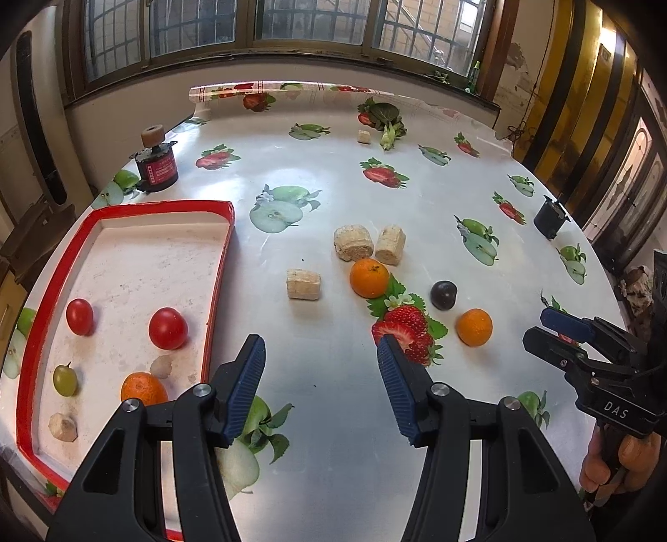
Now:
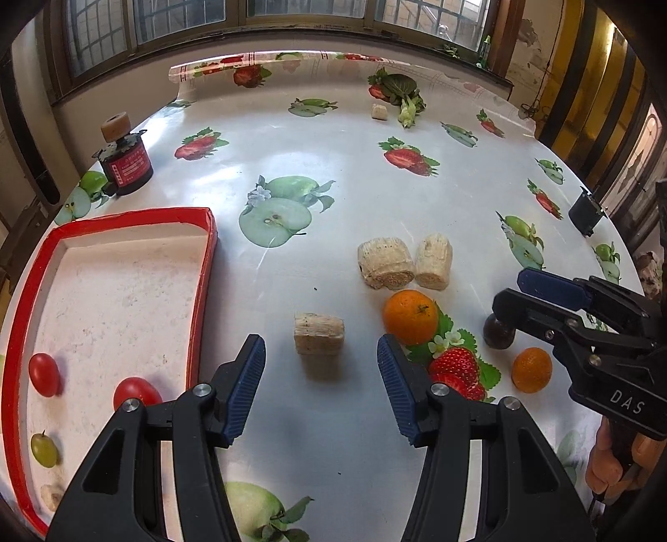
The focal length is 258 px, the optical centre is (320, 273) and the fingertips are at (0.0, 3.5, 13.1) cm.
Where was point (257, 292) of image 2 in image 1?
[261, 261]
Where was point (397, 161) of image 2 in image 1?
[373, 177]
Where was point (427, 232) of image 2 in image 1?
[387, 225]
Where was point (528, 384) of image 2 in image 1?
[473, 339]
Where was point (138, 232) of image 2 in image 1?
[171, 217]
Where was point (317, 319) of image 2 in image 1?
[302, 272]
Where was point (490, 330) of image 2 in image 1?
[436, 296]
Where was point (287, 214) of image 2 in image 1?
[285, 212]
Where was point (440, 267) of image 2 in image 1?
[393, 246]
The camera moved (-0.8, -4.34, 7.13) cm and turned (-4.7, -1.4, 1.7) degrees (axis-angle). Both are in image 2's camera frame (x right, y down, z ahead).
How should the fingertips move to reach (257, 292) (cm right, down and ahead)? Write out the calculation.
Same point in image 1: (261, 261)
Lens distortion: small
Without the rotation = (261, 261) rotated by (4.7, 1.4, -1.7) degrees = (267, 241)
Shift in y = 241 − 292 = -51 px
Pixels from centre = 241 − 273 = -32 px
Depth = (focal length × move down − pixels from centre × move ahead) ÷ shift = (258 × (-4.34) − (-32) × 7.13) ÷ (-51) = (-1119.72 − (-228.16)) ÷ (-51) = -891.56 ÷ (-51) = 17.5 cm
Right of the camera = (x − centre x) × depth ÷ focal length = (257 − 320) × 17.5 ÷ 258 = -4.3 cm
Down from the camera = (y − centre y) × depth ÷ focal length = (292 − 273) × 17.5 ÷ 258 = 1.3 cm
Offset = (right, down, depth) − fingertips = (-4.3, 1.3, 17.5) − (0.0, 3.5, 13.1) = (-4.3, -2.2, 4.4) cm
Between the fingers? no
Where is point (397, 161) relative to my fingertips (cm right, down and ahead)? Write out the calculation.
Same point in image 1: (373, 177)
Lens distortion: too large to triangulate
Estimated depth ≈ 27.5 cm
Right of the camera ≈ 9.0 cm
Down from the camera ≈ -13.3 cm
Offset = (right, down, depth) − fingertips = (9.0, -13.3, 27.5) − (0.0, 3.5, 13.1) = (9.0, -16.8, 14.4) cm
Between the fingers? no
